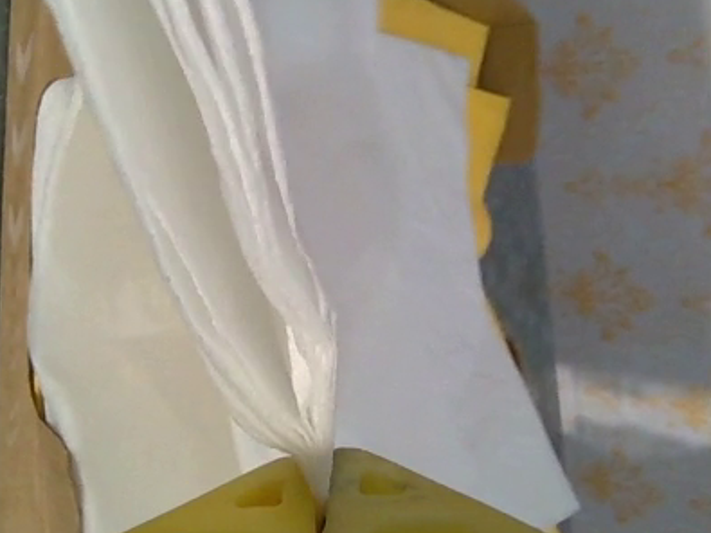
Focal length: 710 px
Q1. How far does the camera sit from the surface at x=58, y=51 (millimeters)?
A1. 157 mm

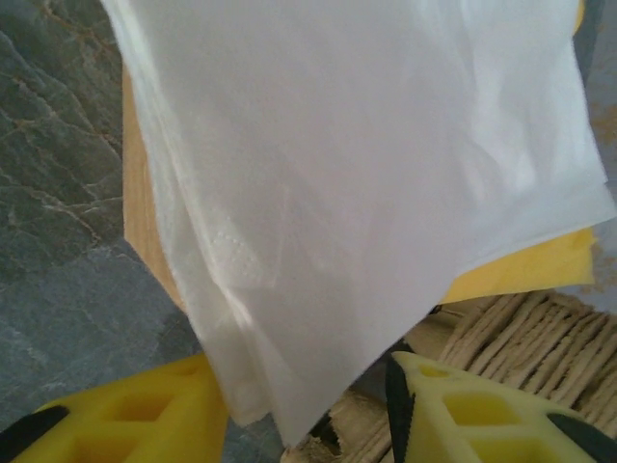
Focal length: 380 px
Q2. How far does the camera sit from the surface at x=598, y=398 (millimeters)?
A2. 167 mm

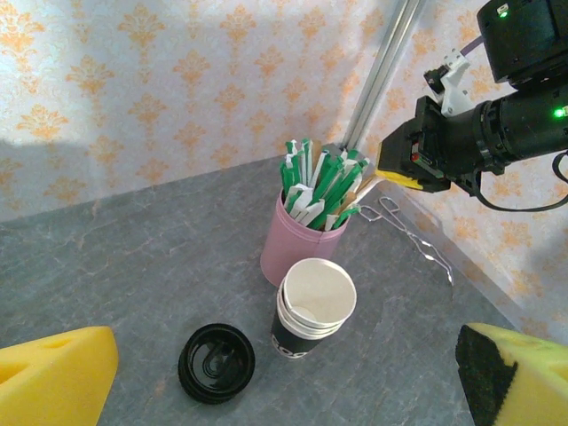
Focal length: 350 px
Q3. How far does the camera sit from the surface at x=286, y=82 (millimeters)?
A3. 659 mm

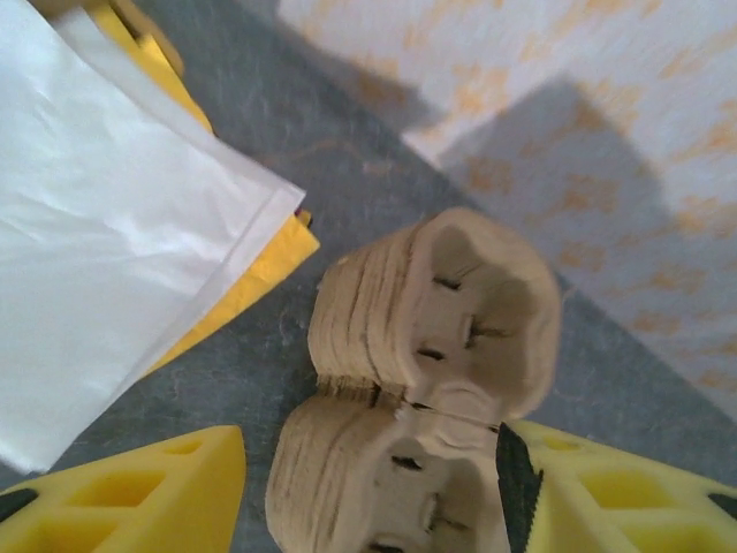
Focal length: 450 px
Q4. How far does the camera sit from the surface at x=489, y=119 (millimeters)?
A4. 396 mm

